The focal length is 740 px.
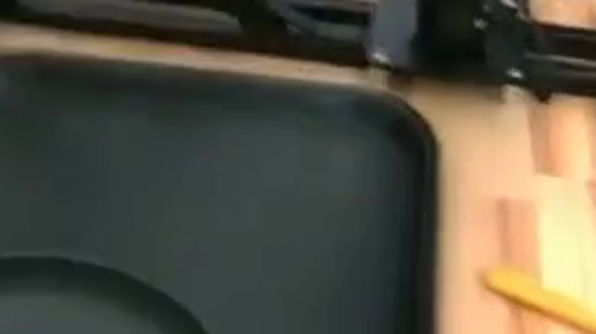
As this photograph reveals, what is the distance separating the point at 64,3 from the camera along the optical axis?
2.040 feet

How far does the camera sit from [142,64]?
0.57m

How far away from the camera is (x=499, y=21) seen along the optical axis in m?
0.57

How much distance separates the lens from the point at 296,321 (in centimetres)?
42.2

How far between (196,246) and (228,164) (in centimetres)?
7.5

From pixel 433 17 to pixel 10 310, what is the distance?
14.10 inches

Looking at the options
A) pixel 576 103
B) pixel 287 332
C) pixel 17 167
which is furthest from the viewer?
pixel 576 103

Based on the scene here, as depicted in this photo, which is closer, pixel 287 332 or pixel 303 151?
pixel 287 332

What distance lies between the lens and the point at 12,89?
55.7cm

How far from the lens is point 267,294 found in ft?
1.43

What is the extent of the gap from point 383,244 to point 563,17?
0.34 m

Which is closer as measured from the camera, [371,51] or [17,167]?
[17,167]

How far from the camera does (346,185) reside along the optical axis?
506 millimetres

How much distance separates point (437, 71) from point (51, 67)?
28.4cm

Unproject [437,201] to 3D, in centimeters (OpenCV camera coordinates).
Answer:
(9.4, 2.3, 48.5)

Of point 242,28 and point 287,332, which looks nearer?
point 287,332

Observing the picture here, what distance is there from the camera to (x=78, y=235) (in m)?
0.47

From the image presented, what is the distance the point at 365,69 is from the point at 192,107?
0.461 feet

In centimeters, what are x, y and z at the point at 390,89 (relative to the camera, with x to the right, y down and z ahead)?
(7.4, -6.0, 58.5)

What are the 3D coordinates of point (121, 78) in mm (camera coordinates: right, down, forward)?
(-122, -61, 566)

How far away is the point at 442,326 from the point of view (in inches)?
16.55

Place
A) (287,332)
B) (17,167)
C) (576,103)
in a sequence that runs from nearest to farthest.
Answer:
(287,332)
(17,167)
(576,103)

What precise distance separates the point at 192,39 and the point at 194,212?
179mm
